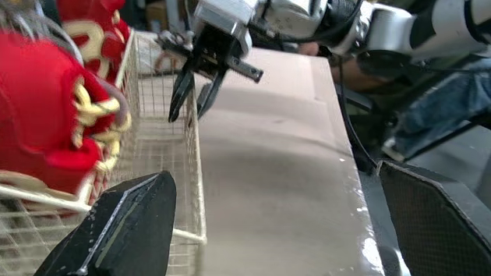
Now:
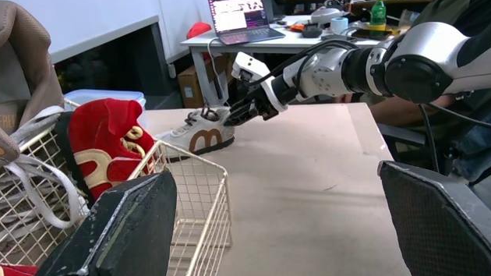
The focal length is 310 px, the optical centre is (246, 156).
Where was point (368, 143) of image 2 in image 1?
[324, 90]
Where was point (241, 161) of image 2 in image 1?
hidden
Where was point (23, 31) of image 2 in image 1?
out of view
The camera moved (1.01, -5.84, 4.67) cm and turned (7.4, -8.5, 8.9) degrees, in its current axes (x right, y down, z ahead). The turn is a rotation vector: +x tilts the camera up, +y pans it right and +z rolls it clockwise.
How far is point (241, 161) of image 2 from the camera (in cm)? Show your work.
Match in image 1: hidden, so can't triangulate
Depth by eye ~ 54.1 cm
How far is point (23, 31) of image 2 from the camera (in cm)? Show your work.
Match in image 1: out of view, so can't triangulate
Depth by eye ~ 22.5 cm
